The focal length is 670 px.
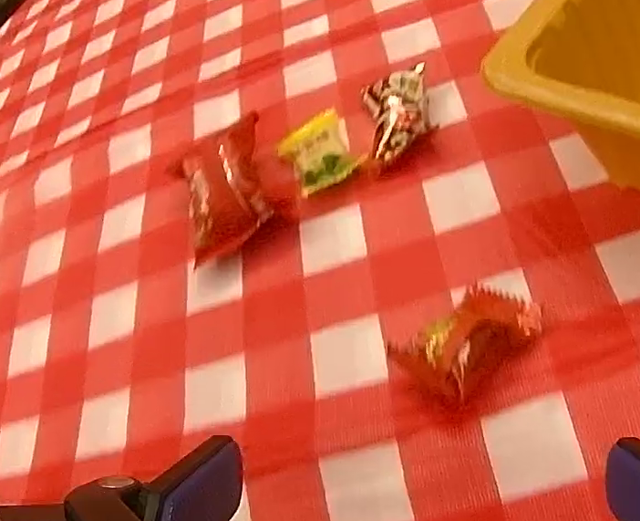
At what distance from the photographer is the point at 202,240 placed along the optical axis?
297mm

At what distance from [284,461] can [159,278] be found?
121 mm

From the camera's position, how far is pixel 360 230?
0.932 feet

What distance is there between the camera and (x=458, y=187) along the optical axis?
277 mm

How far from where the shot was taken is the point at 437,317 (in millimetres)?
245

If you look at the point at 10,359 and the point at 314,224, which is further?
the point at 10,359

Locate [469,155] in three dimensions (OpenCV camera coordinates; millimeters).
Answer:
(63, -45, 284)

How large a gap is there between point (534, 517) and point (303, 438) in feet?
0.281

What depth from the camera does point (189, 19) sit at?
1.521 feet

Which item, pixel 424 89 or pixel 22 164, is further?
pixel 22 164

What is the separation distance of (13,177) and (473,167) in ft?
1.012

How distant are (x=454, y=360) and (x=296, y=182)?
0.136 m

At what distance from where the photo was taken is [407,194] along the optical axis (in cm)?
28.5

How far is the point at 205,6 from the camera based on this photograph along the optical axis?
0.467 metres

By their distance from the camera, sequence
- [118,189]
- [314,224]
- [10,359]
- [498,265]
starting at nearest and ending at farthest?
[498,265]
[314,224]
[10,359]
[118,189]

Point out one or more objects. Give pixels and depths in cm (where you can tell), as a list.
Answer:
- yellow-green candy (318, 152): 30.4 cm
- orange tray (570, 68)
- lone red candy (467, 345): 21.3 cm
- red packet (222, 199): 29.1 cm
- dark red-white candy (395, 115): 29.3 cm

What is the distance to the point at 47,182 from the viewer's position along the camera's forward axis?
0.398m

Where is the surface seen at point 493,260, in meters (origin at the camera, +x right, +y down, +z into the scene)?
(0.065, 0.000, 0.250)
